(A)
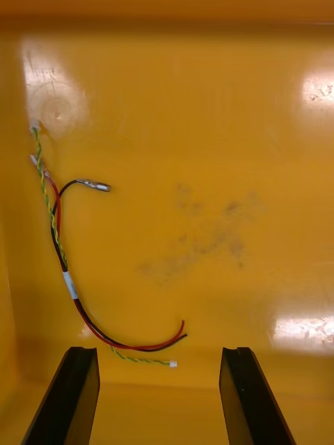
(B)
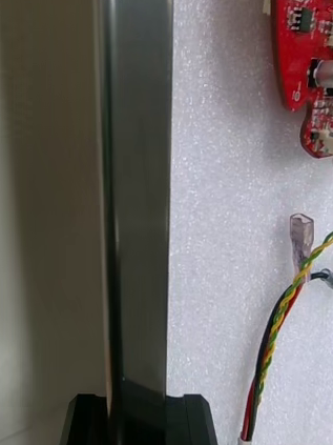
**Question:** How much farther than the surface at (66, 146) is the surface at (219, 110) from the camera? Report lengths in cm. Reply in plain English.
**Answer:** That's about 3.5 cm.

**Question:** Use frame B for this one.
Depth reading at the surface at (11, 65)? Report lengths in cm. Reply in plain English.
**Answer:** It's about 8.8 cm away.

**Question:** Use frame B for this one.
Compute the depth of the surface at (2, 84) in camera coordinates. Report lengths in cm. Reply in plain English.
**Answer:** Around 8.8 cm.

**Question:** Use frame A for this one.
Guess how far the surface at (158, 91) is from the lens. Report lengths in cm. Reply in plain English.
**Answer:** I'd estimate 16.6 cm.

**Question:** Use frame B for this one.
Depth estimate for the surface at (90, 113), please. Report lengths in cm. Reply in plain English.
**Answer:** It's 10.1 cm away.

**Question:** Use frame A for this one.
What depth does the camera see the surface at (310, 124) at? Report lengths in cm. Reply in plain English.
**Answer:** It's 16.8 cm away.

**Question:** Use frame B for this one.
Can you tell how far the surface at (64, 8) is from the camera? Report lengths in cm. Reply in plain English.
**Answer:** I'd estimate 9.0 cm.

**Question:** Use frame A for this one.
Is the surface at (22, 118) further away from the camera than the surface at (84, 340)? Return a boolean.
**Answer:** False

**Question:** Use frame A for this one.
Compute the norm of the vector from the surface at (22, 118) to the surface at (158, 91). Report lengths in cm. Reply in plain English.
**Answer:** Around 8.8 cm.

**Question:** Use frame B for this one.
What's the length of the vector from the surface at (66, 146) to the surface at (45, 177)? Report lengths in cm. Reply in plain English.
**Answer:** That's roughly 0.9 cm.

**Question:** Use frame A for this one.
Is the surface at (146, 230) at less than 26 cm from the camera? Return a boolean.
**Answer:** True

